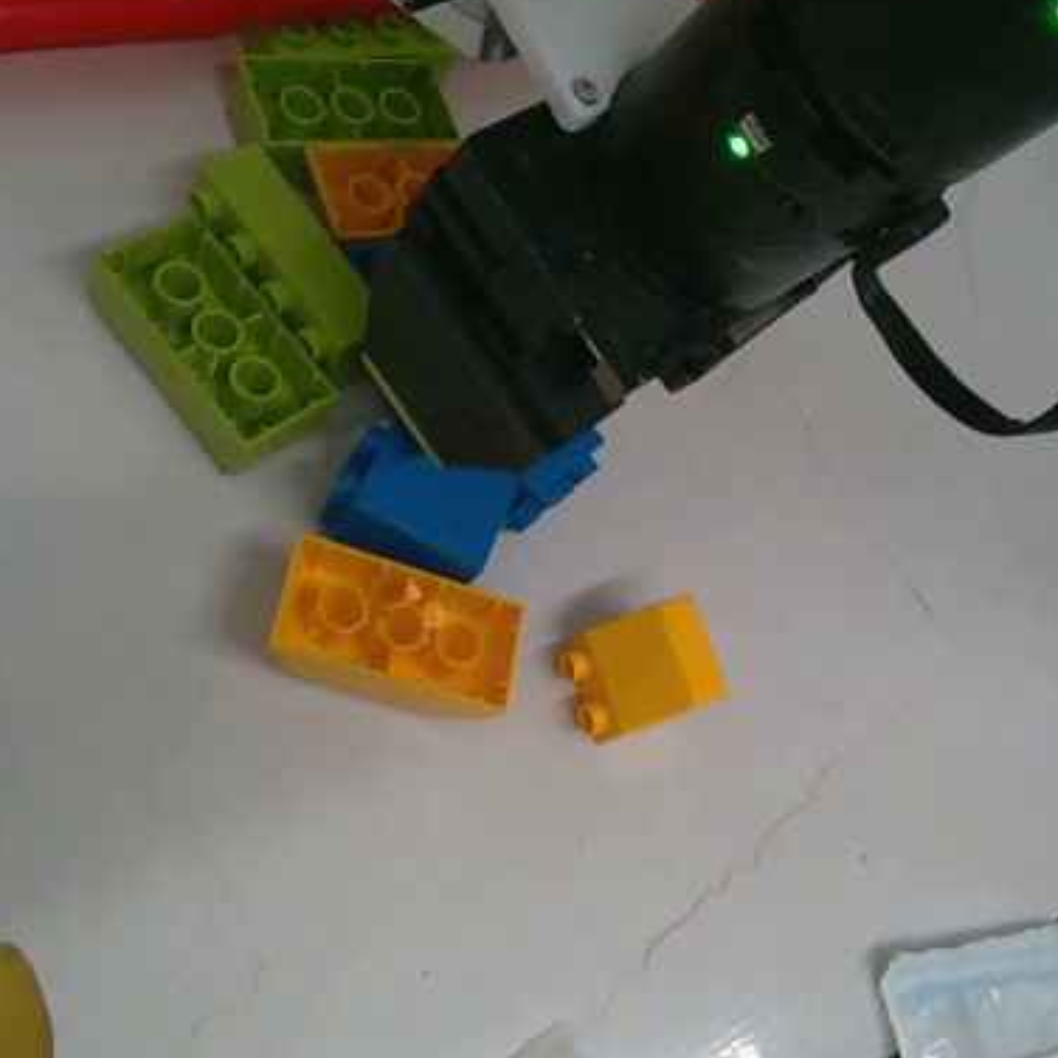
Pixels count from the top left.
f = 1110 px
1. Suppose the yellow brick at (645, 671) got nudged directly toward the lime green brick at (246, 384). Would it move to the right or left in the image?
left
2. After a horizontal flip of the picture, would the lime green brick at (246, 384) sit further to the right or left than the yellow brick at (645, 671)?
right
